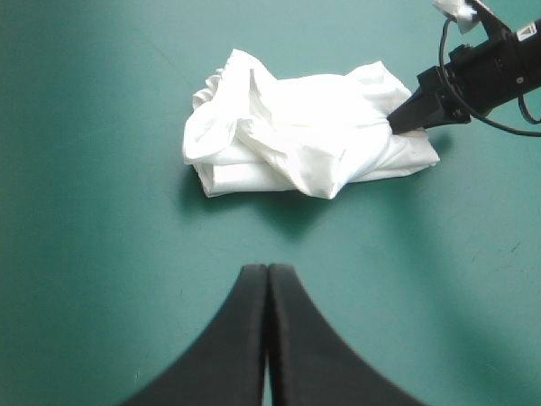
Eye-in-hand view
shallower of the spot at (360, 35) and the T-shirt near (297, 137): T-shirt near (297, 137)
